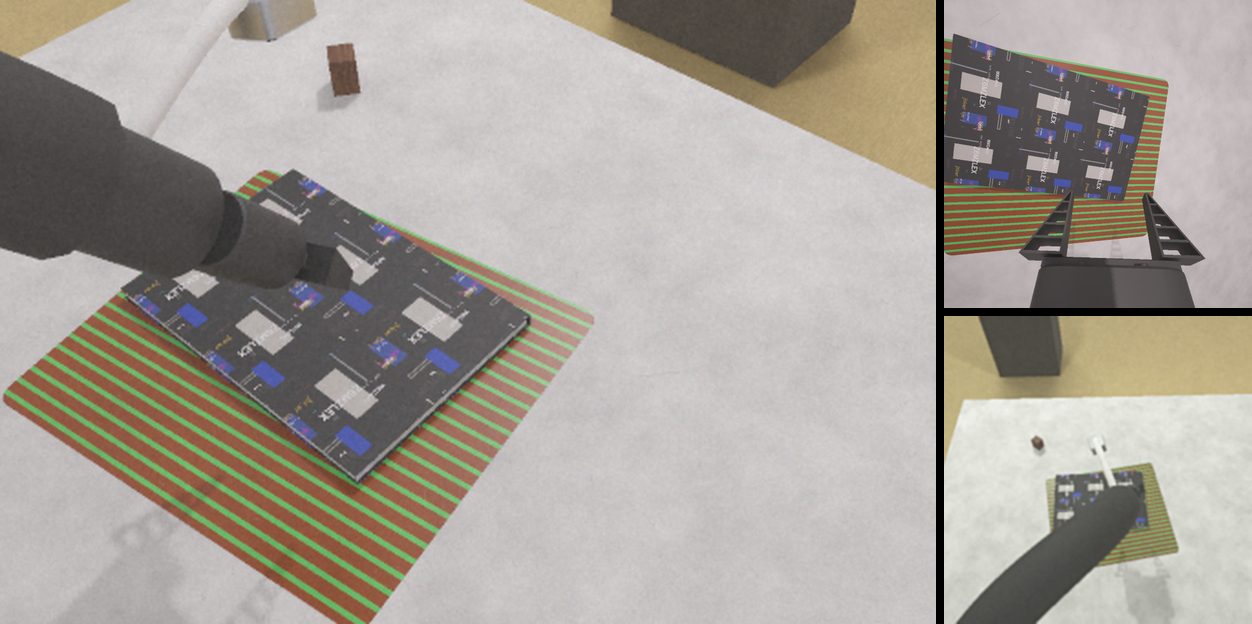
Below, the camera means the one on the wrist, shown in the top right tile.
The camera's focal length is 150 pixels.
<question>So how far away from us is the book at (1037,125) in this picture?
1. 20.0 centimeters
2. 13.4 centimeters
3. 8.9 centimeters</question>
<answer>1</answer>
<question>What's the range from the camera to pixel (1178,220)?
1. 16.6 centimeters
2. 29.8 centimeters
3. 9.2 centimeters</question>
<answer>2</answer>
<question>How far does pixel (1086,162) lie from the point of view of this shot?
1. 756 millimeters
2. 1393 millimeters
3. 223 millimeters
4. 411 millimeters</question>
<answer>3</answer>
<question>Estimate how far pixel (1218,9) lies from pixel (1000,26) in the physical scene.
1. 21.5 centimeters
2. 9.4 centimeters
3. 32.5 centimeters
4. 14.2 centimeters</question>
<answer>3</answer>
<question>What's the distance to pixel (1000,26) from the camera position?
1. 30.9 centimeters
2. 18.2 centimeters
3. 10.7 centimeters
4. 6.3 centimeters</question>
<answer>2</answer>
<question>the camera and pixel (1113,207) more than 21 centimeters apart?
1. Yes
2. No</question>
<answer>1</answer>
